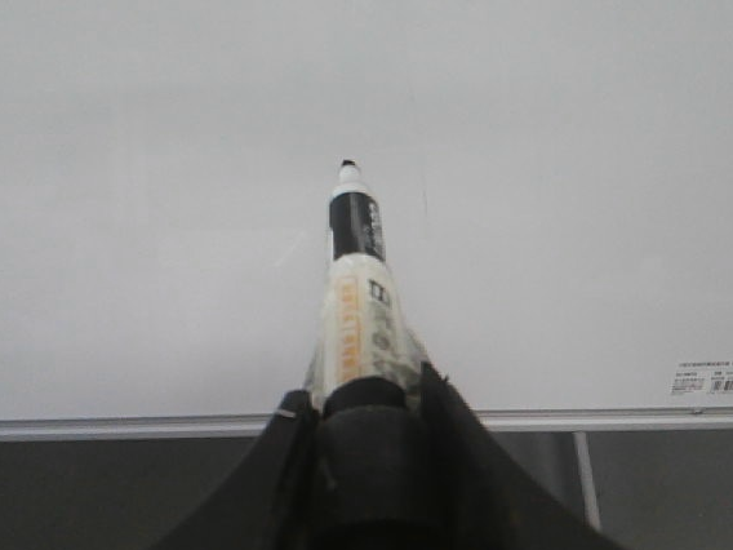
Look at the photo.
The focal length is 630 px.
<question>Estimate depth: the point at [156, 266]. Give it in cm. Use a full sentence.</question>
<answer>Looking through the camera, the point at [156, 266] is about 34.5 cm away.</answer>
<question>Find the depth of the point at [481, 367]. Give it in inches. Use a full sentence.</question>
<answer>The point at [481, 367] appears at a camera distance of 15.2 in.</answer>
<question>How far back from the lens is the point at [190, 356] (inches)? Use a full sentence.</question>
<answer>The camera sees the point at [190, 356] at a depth of 15.0 in.</answer>
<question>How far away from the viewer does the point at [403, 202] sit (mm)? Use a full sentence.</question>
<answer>From the viewpoint of this photo, the point at [403, 202] is 323 mm away.</answer>
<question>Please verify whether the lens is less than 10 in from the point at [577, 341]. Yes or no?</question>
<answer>no</answer>
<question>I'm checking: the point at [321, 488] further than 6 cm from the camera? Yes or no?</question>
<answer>yes</answer>
